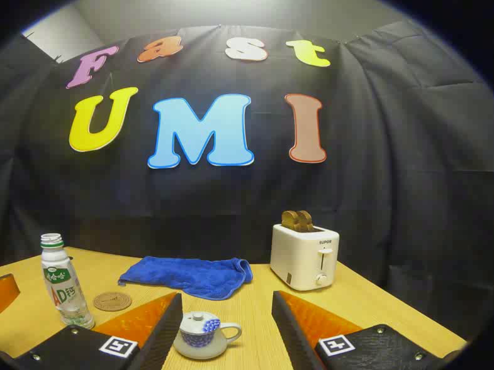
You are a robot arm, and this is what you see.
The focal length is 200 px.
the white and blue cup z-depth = 204 millimetres
